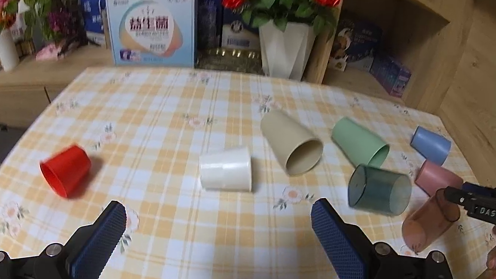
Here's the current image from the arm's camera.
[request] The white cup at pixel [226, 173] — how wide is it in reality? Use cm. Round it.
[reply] 7 centimetres
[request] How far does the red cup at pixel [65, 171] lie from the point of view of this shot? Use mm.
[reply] 269 millimetres
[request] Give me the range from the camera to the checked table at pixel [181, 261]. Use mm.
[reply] 242 millimetres
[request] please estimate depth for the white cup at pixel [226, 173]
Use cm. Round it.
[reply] 29 centimetres
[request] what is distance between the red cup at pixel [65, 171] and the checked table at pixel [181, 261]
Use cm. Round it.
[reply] 20 centimetres
